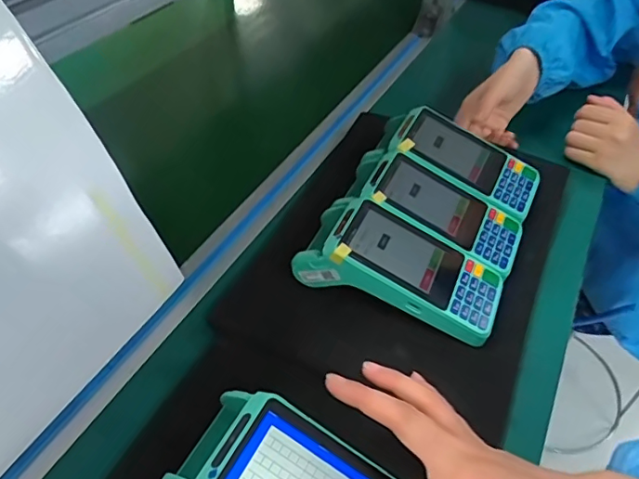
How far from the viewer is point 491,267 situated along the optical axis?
0.46m

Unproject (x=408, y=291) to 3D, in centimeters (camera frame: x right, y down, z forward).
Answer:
(7.1, 4.2, 41.8)

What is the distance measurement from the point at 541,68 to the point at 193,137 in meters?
0.95

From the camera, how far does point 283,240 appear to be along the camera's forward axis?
51.3 centimetres

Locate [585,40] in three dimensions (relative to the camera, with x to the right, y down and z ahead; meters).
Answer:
(0.334, -0.250, 0.659)

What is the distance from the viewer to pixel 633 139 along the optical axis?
0.57 metres

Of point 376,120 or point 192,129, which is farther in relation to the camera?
point 192,129

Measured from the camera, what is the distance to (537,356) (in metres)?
0.43

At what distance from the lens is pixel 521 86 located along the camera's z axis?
60.5cm

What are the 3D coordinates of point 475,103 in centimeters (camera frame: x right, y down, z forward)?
(18.4, -16.1, 62.0)

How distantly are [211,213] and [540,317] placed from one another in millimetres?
1204

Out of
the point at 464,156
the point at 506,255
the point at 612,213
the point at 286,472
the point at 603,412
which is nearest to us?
the point at 286,472

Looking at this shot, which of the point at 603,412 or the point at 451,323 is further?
the point at 603,412

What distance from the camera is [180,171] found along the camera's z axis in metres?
1.42

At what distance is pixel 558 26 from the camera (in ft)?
2.09

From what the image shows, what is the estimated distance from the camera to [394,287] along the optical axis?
41.8 centimetres

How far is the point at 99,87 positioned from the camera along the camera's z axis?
119.1 centimetres

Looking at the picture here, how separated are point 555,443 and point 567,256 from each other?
0.85 meters

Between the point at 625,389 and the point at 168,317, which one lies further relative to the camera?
the point at 625,389

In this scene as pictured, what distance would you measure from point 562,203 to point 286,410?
1.237ft

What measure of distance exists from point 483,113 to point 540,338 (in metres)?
0.29

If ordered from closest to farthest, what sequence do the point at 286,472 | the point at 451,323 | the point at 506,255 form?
the point at 286,472
the point at 451,323
the point at 506,255

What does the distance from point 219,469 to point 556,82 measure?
0.57m
